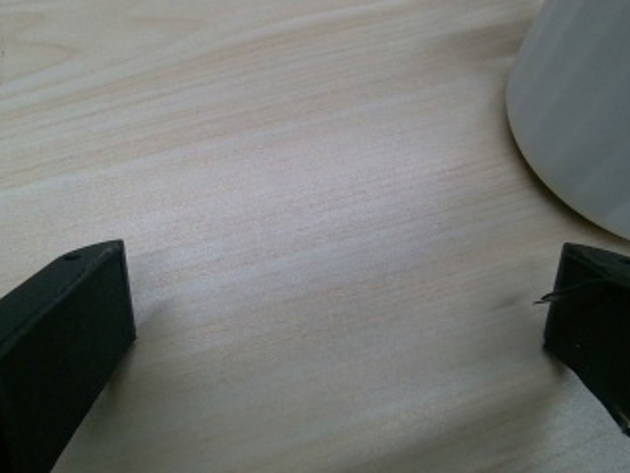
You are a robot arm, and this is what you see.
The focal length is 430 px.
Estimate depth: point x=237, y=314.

103 millimeters, roughly.

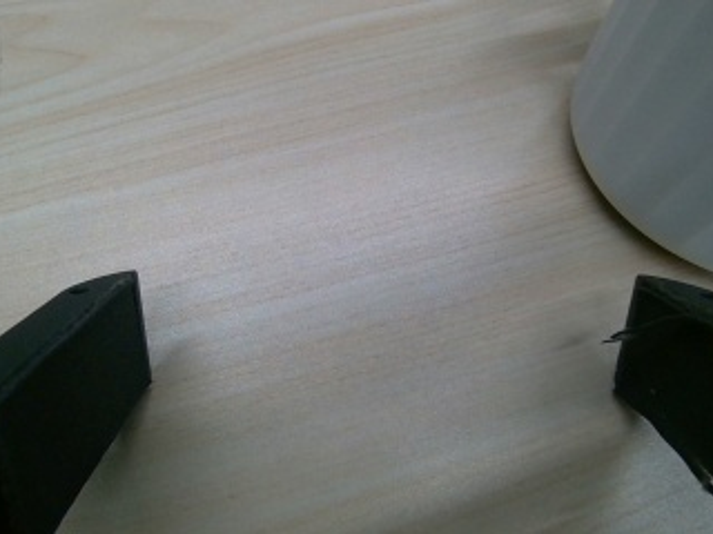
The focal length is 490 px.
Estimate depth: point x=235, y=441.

95 millimeters, roughly.

